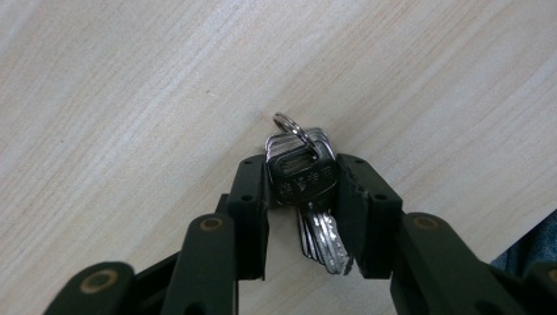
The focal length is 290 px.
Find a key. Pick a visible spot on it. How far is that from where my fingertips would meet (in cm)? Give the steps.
Where the fingertips would meet: at (302, 176), depth ≈ 11.4 cm
Key: at (302, 169), depth ≈ 8.8 cm
Forward = object depth - fingertip depth = 8.8 - 11.4 = -2.6 cm
Right of the fingertips ≈ -0.2 cm
Down from the fingertips ≈ -0.4 cm
Total distance = √(forward² + right² + down²) = √((-2.6)² + (-0.2)² + (-0.4)²) = 2.6 cm
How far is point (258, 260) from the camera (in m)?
0.07
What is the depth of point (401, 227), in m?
0.07
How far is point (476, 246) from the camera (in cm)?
11.8
